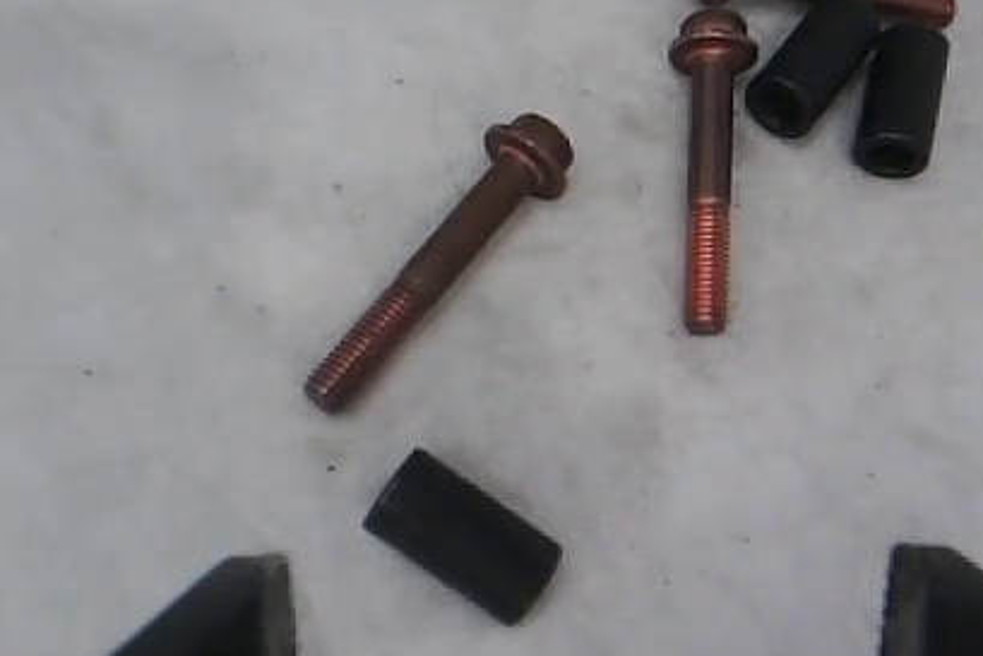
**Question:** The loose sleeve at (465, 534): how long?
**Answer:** Looks like 3.3 cm.

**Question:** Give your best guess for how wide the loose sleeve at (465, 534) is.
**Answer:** 1.7 cm

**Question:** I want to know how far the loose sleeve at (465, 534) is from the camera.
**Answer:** About 21.0 cm.

